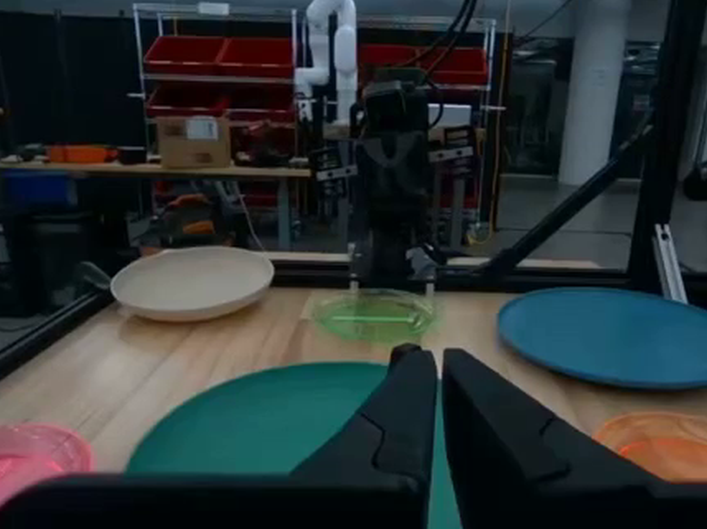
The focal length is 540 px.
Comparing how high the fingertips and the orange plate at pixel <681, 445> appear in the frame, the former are higher.
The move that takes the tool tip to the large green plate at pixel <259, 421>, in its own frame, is 12.3 centimetres left, 19.3 centimetres down and 26.9 centimetres forward.
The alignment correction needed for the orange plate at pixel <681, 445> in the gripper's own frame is 21.3 centimetres right and 20.7 centimetres down.
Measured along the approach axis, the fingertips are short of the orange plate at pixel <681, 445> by 25.6 centimetres.
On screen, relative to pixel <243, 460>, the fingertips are higher.
